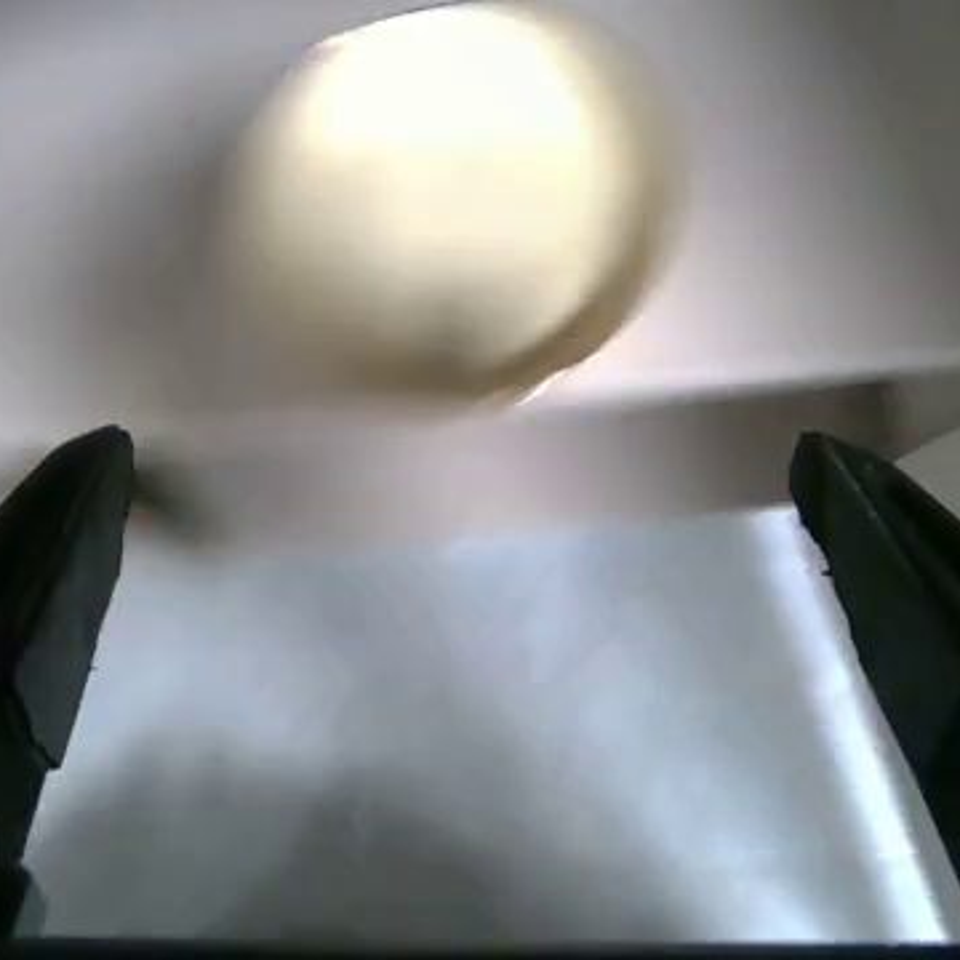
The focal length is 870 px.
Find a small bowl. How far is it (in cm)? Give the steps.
Pixel: (449, 198)
Endpoints: (225, 205), (660, 205)
Span in the image = 660 - 225 = 435 px
Real span ≈ 14.8 cm
Distance = focal length × real span / span in the image = 870 × 14.8 / 435 = 29.6 cm
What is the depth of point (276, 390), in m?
0.288
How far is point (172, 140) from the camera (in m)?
0.313
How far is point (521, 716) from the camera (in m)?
0.682
